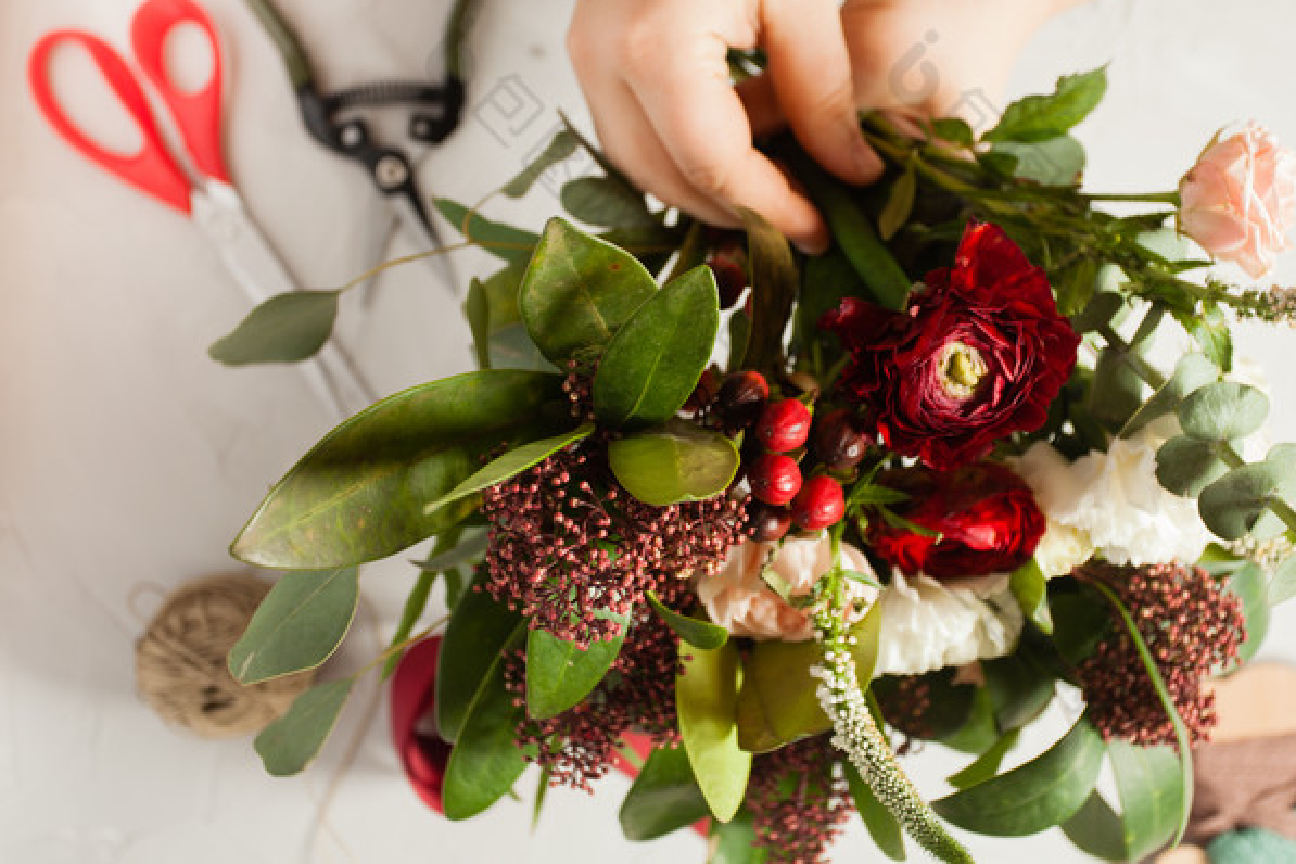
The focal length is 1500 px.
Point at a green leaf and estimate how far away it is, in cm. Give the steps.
Position in the image: (389, 472)
Endpoints: (242, 558), (554, 376)
Apparent span = √((554 - 242)² + (558 - 376)²) = 361 px
Actual span ≈ 9.9 cm
Distance = focal length × actual span / apparent span = 1500 × 9.9 / 361 = 41.1 cm
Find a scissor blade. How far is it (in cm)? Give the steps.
Position in the image: (270, 283)
Endpoints: (200, 187), (357, 411)
Apparent span = √((357 - 200)² + (411 - 187)²) = 274 px
Actual span ≈ 12.8 cm
Distance = focal length × actual span / apparent span = 1500 × 12.8 / 274 = 70.1 cm
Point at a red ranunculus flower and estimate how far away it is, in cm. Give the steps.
Position in the image: (960, 354)
Endpoints: (871, 415), (1049, 291)
Apparent span = √((1049 - 871)² + (415 - 291)²) = 217 px
Actual span ≈ 6.2 cm
Distance = focal length × actual span / apparent span = 1500 × 6.2 / 217 = 42.9 cm
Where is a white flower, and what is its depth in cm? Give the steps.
Position in the image: (1110, 506)
Endpoints: (1014, 469), (1210, 535)
Apparent span = √((1210 - 1014)² + (535 - 469)²) = 207 px
Actual span ≈ 6.3 cm
Distance = focal length × actual span / apparent span = 1500 × 6.3 / 207 = 45.7 cm
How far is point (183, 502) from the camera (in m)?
0.73
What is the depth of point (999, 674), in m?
0.52
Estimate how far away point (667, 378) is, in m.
0.41
